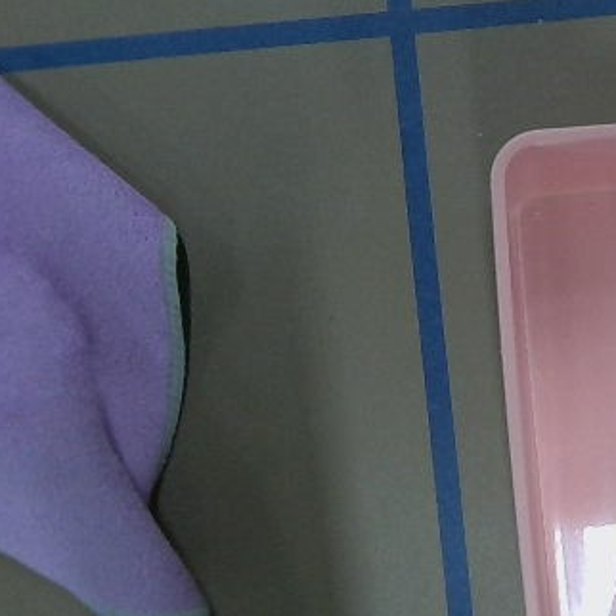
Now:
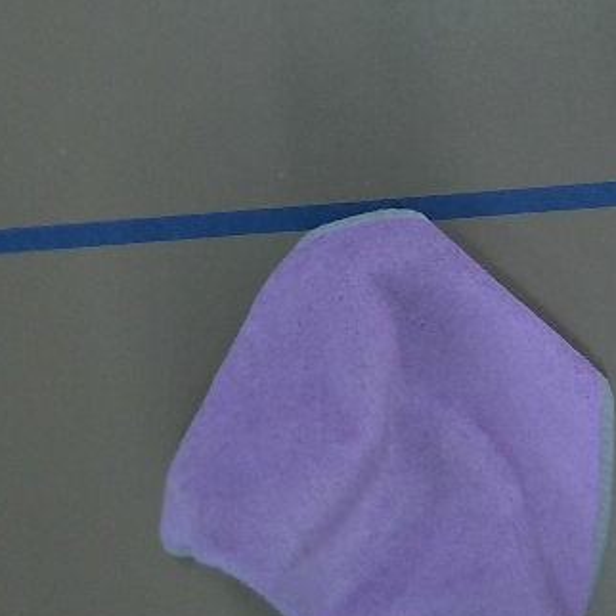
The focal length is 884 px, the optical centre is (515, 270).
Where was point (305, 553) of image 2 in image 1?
out of view
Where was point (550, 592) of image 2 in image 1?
[102, 430]
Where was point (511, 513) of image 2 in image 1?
[64, 354]
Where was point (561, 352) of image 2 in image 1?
[121, 195]
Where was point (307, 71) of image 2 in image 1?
out of view
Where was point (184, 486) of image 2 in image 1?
out of view
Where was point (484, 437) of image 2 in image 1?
[46, 283]
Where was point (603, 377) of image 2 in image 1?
[171, 222]
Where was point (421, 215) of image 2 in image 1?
out of view
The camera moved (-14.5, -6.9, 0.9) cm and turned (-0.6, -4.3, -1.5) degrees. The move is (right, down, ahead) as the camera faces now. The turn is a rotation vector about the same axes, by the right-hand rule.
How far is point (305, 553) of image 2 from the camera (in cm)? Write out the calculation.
Match in image 1: out of view, so can't triangulate
Depth by eye ≈ 31.8 cm
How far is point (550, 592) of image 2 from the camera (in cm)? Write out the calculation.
Match in image 1: (102, 430)
Lens distortion: small
Without the rotation = (102, 430) rotated by (0.6, 4.3, 1.5) degrees = (177, 406)
Parallax in x = 177 - 550 = -373 px
Pixels from centre = 177 - 515 = -338 px
Depth = (focal length * move right - pixels from centre * move ahead) / parallax = (884 * (-14.5) - (-338) * 0.9) / (-373) = (-12818 - (-304.2)) / (-373) = -12513.8 / (-373) = 33.5 cm
